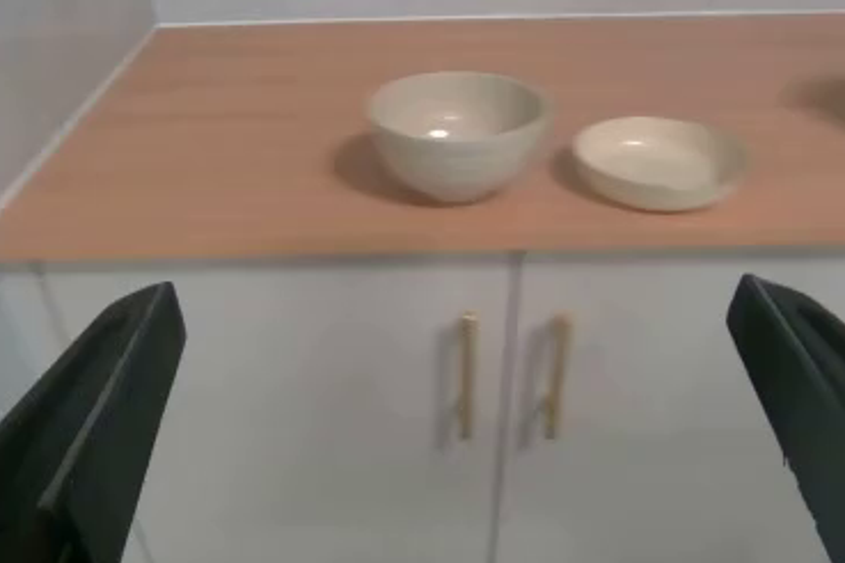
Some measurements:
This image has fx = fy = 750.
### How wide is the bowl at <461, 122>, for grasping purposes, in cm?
Approximately 11.9 centimeters.

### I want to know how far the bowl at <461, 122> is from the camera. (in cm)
Looks like 62.6 centimeters.

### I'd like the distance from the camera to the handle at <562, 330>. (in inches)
Its depth is about 23.7 inches.

